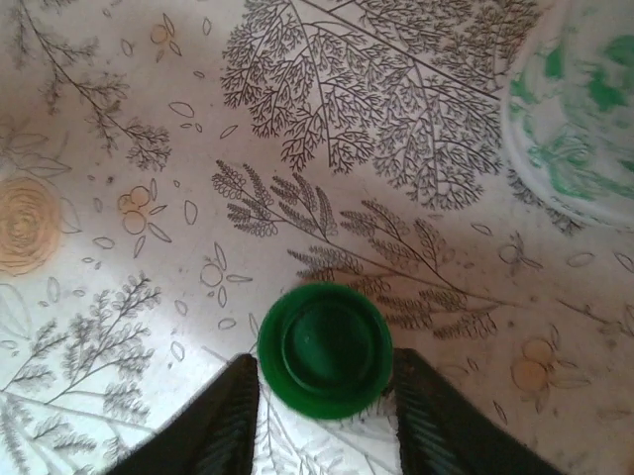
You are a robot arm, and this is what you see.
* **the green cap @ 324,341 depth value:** 12.1 centimeters
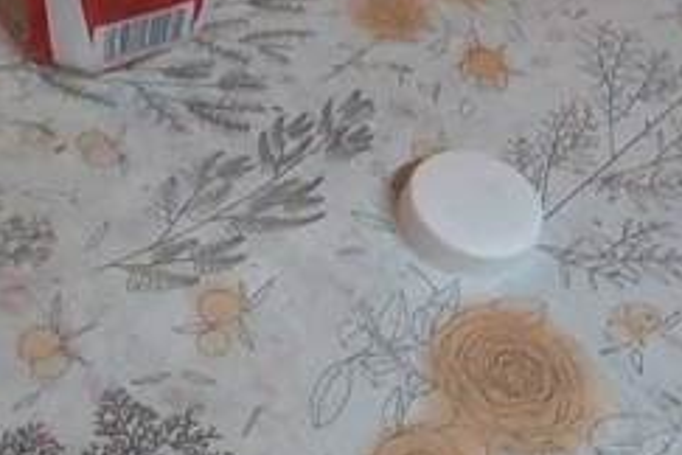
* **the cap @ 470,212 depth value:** 30.7 centimeters
